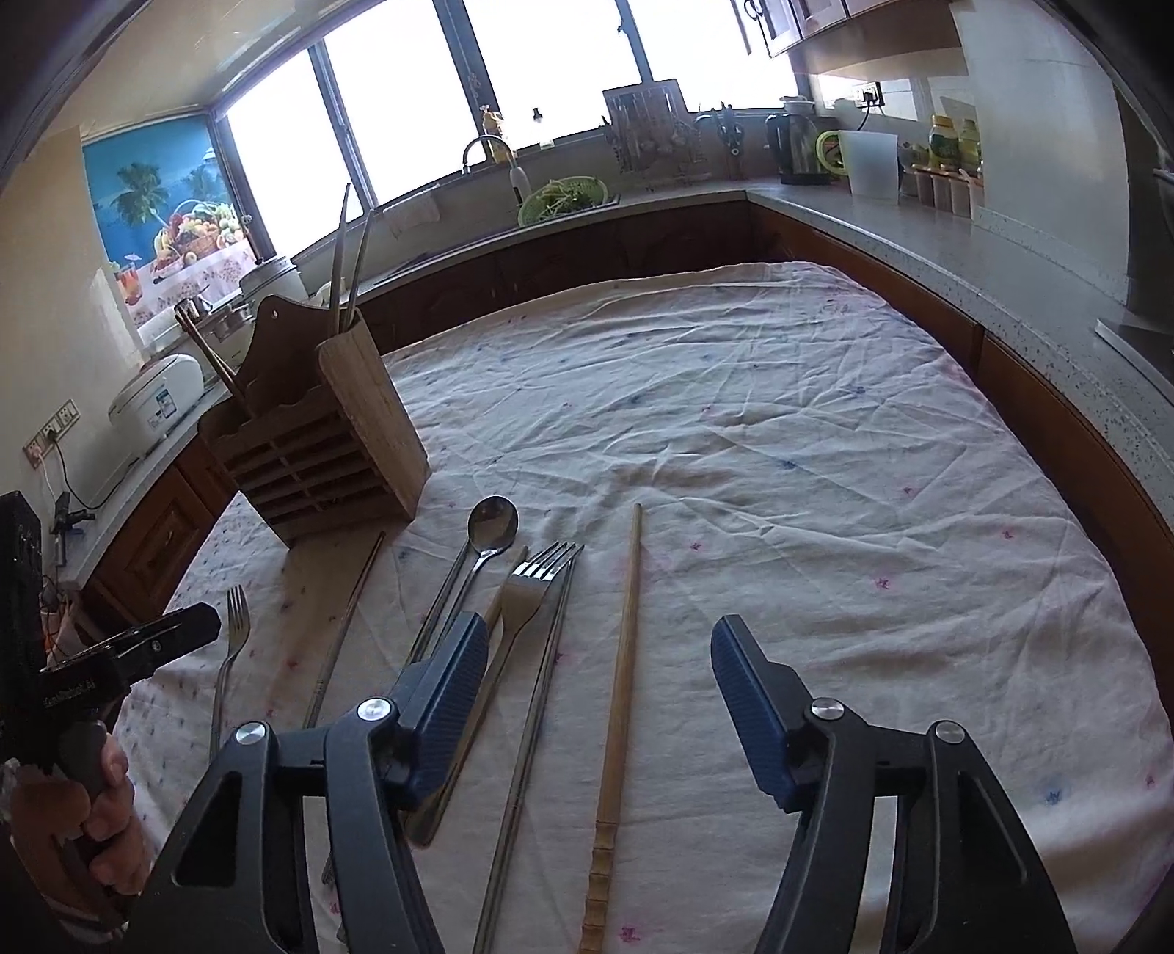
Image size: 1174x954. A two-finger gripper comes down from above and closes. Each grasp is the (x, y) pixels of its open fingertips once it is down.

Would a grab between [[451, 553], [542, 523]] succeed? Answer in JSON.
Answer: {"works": false, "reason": "slips"}

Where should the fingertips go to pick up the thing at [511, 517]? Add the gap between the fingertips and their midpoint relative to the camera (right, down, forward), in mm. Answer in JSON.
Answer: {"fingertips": [[453, 532], [542, 514]], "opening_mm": 59, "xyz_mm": [-61, 12, 267]}

